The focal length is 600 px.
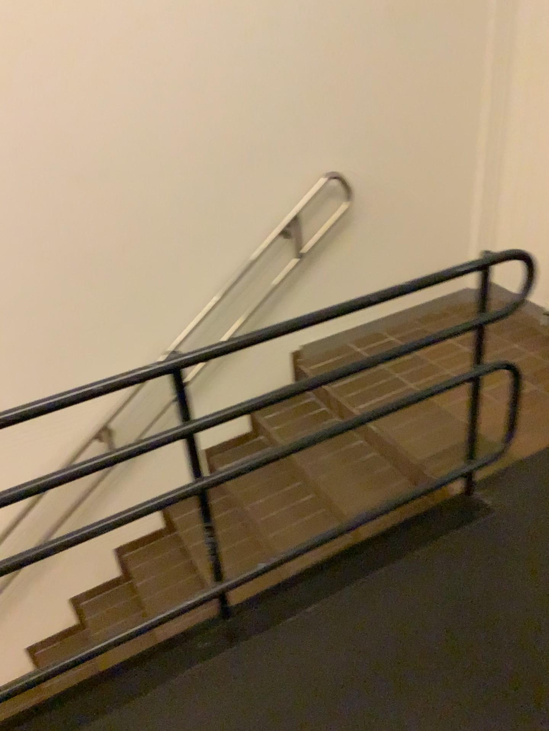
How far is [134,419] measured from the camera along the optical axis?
274 cm

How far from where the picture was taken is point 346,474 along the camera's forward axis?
2.58 metres

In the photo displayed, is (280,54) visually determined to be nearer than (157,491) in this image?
Yes

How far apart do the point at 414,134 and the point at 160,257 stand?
135 cm

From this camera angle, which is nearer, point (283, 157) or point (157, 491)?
point (283, 157)

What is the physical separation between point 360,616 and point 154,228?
5.37ft

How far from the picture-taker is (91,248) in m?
2.37

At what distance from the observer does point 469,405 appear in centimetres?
227

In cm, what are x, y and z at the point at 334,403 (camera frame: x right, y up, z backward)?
(28, -21, -280)

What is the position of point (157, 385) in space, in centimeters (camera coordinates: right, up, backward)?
(-53, -13, -275)

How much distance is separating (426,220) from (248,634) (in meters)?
2.21

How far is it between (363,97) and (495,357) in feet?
4.42

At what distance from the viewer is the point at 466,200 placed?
317cm

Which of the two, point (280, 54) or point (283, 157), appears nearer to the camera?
point (280, 54)

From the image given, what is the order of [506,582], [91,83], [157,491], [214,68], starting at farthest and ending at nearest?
[157,491] → [214,68] → [91,83] → [506,582]

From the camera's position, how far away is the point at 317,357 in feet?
9.89

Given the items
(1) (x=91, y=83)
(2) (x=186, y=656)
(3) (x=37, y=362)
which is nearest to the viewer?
(2) (x=186, y=656)

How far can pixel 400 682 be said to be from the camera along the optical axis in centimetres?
156

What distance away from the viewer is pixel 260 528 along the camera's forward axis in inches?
105

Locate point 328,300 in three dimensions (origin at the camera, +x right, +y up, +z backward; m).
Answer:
(0.28, 0.29, -3.02)

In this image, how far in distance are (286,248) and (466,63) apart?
1.21 metres

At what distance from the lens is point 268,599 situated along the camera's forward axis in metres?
1.82

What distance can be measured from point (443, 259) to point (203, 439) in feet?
5.18
